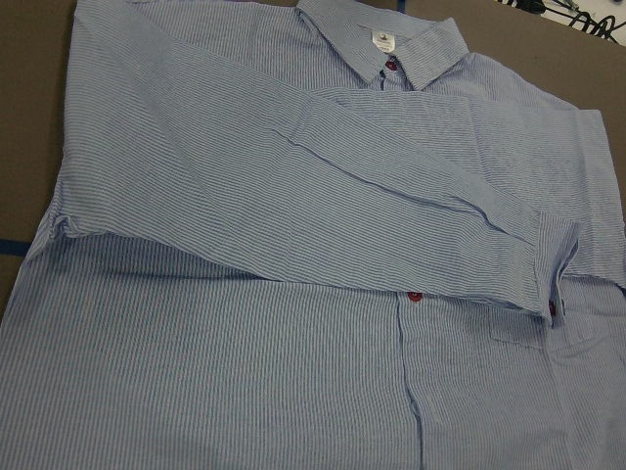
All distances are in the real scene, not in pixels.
Query: What is the distance between pixel (343,352) and pixel (491,258), measured point to point?
Result: approx. 16.1 centimetres
Query: What distance is pixel (104,372) from the camera at?
Result: approx. 27.7 centimetres
Query: Checking: how far is pixel (512,44) from pixel (413,428)?
Result: approx. 46.4 centimetres
Query: How far is pixel (13,32) from where the picture was taken?
Result: approx. 34.3 centimetres
